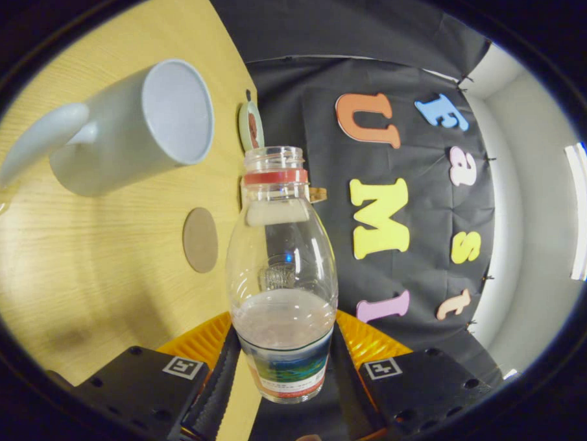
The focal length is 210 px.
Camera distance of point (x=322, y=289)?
~96 millimetres

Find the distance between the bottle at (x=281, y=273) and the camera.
~91 millimetres

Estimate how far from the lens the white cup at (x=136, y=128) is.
~61 millimetres

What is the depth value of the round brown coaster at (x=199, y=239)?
~306 millimetres

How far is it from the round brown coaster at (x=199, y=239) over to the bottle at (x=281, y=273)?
~256 millimetres

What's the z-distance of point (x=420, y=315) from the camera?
~904 millimetres

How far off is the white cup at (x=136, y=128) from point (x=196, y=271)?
~271 millimetres

